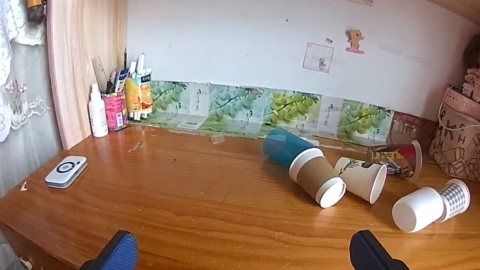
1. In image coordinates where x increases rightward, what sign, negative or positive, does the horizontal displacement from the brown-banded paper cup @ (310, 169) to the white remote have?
negative
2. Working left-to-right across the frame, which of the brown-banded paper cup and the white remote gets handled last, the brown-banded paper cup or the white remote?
the brown-banded paper cup
